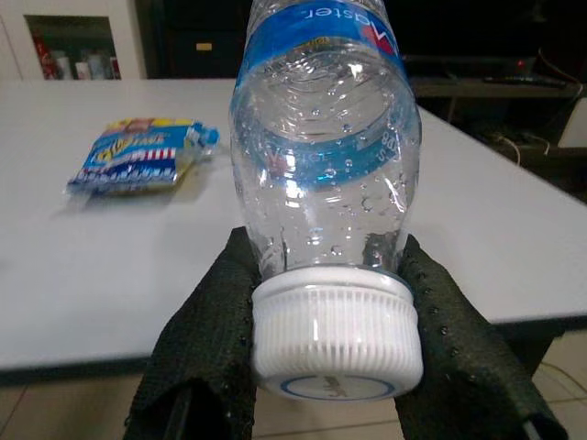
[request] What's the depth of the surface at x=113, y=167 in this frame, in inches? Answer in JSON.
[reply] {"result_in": 11.5}
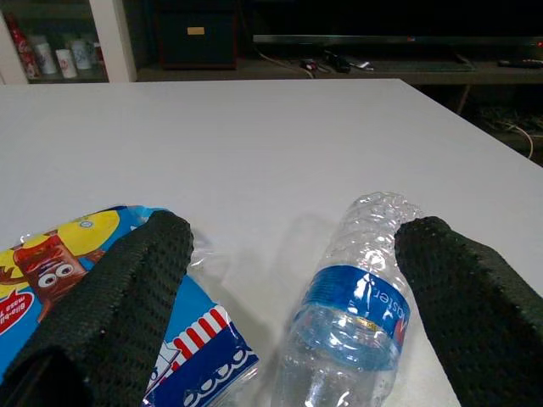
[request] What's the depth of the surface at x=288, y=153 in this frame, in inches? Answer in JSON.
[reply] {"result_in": 14.5}
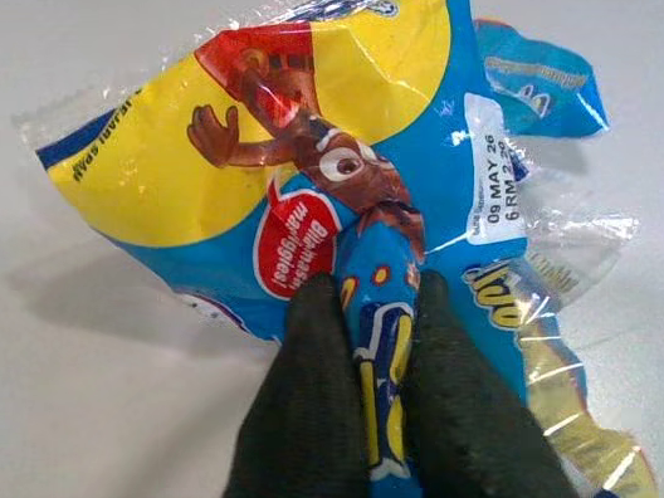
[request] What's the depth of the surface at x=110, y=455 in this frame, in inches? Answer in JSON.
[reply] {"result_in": 4.2}
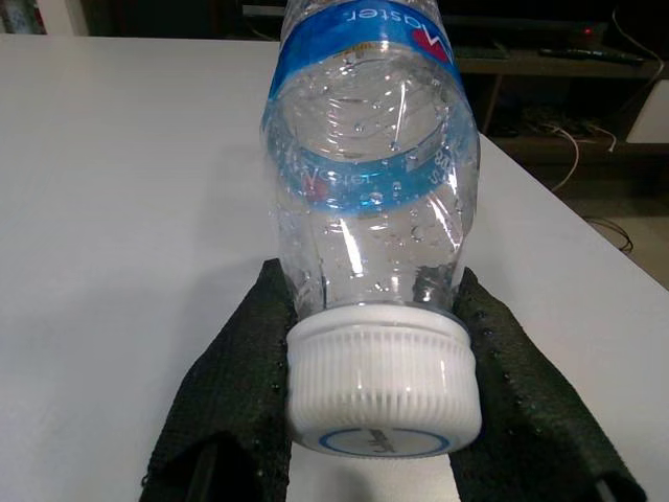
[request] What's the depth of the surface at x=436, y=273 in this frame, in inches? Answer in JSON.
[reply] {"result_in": 3.0}
